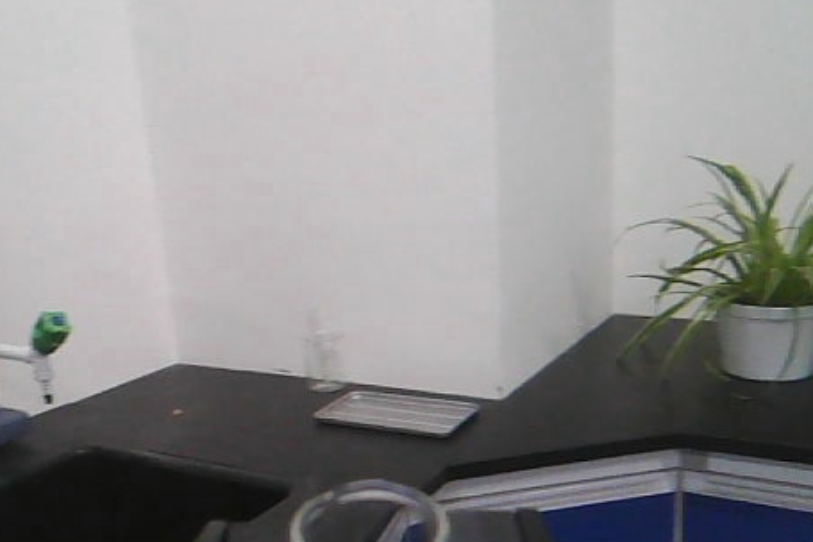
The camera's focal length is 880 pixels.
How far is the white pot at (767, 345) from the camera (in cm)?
149.1
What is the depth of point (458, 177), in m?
1.362
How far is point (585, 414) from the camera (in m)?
1.341
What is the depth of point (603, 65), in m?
1.785
